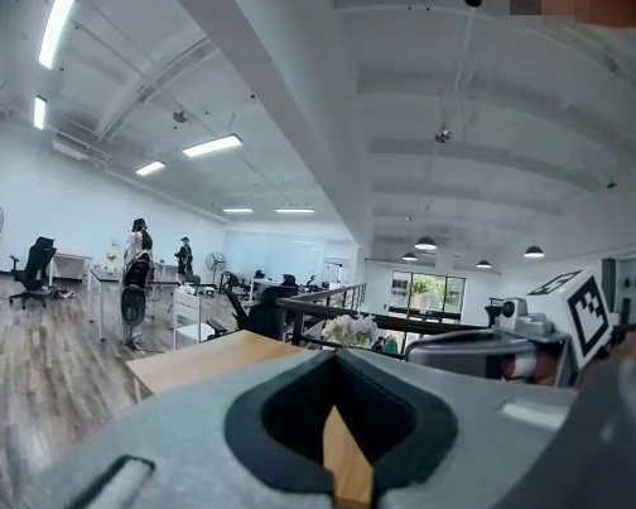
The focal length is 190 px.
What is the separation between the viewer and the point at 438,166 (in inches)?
129.08

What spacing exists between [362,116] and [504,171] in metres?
3.10

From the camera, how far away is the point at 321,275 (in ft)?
19.20

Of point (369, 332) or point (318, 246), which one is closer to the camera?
point (369, 332)

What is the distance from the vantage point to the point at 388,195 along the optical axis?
4.78 meters

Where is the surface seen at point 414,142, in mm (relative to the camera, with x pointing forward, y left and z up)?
(2887, -1697, 2040)

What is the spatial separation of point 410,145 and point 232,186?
5.05 metres

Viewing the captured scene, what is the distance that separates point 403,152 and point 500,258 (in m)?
5.55

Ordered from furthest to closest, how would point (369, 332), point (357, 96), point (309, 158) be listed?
point (357, 96) > point (309, 158) > point (369, 332)

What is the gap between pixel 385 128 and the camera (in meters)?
2.75

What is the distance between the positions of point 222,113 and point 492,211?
6.86m

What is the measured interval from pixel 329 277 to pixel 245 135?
14.211ft

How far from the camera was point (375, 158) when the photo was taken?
3.54 meters

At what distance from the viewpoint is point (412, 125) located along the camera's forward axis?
254.4cm

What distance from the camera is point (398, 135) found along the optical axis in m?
2.85

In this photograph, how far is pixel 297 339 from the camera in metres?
1.25

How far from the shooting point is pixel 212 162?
428.6 centimetres

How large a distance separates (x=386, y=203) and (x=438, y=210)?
5.121 ft

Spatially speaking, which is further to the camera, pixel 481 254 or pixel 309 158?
pixel 481 254

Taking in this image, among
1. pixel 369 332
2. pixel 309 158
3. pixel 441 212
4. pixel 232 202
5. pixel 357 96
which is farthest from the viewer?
pixel 232 202

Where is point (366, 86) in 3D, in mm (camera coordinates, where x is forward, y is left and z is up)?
(1949, -583, 2180)

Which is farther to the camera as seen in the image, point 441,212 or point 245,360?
point 441,212

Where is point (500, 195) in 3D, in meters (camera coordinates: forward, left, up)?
(3.419, -4.464, 1.513)
